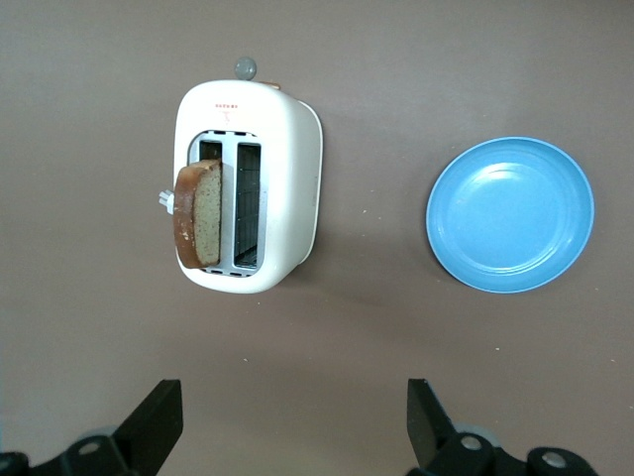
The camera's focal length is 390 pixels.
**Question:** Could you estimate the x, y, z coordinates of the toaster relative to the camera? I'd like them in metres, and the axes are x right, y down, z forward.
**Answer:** -0.060, -0.104, 0.377

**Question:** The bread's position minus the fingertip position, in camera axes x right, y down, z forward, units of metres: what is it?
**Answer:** -0.100, -0.118, 0.186

